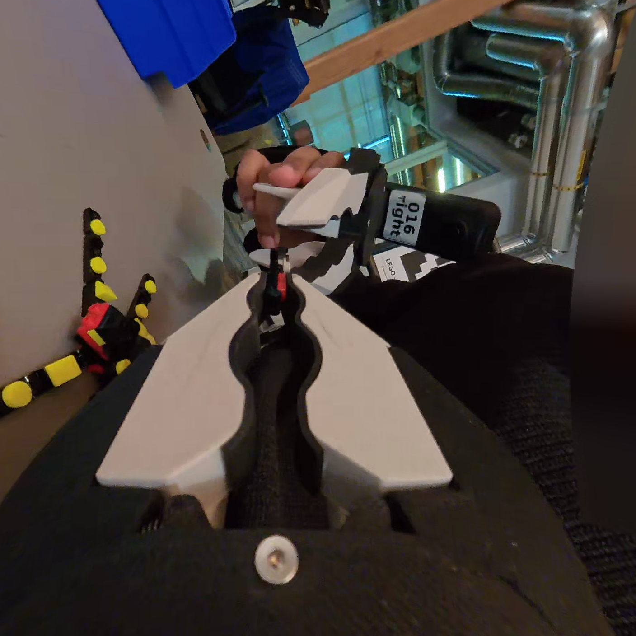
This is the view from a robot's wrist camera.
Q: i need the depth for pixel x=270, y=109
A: around 233.7 cm
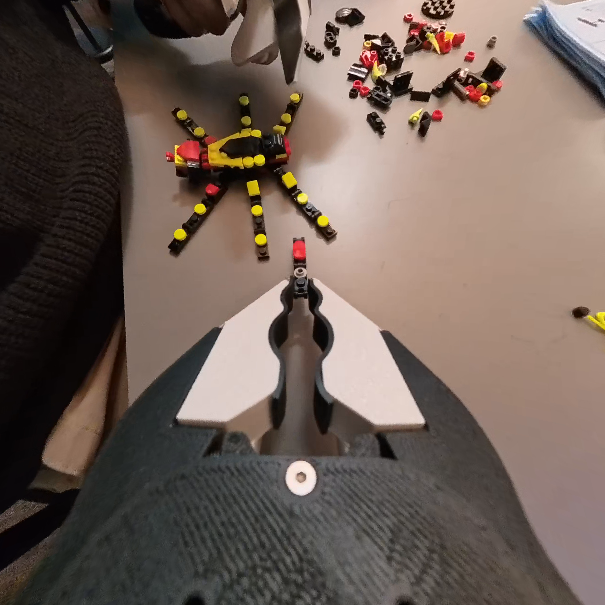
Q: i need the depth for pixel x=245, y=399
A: around 6.9 cm
